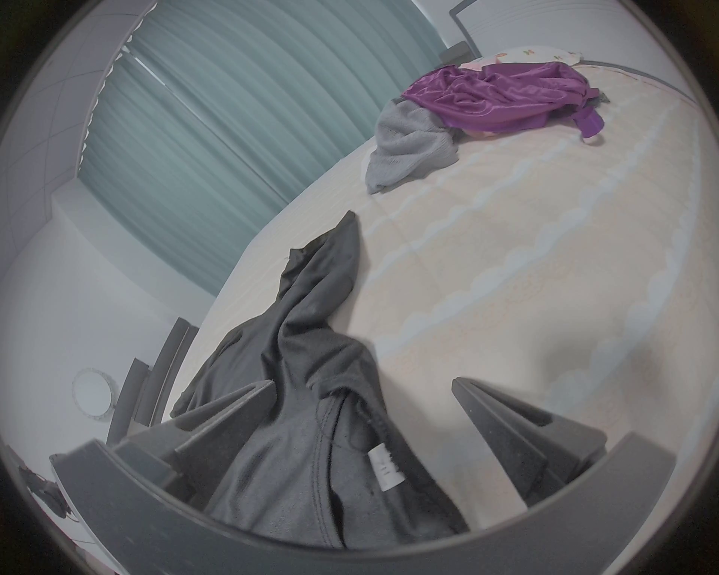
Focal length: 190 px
<question>Pixel x=184, y=251 nearer to the lens than pixel x=388, y=344? Answer yes or no.</question>
<answer>no</answer>
<question>Pixel x=305, y=350 nearer to the lens than pixel x=361, y=198? Answer yes or no.</question>
<answer>yes</answer>
<question>Pixel x=437, y=449 nearer to the lens than pixel x=267, y=373? Answer yes or no.</question>
<answer>yes</answer>
<question>Give the depth of pixel x=411, y=112 relative to the camera. Give it in centimeters. Roughly is fine.</question>
<answer>22 centimetres</answer>
<question>how far apart pixel x=305, y=350 and pixel x=267, y=373
Give it in centimeters. Roughly is fine.</question>
<answer>6 centimetres</answer>
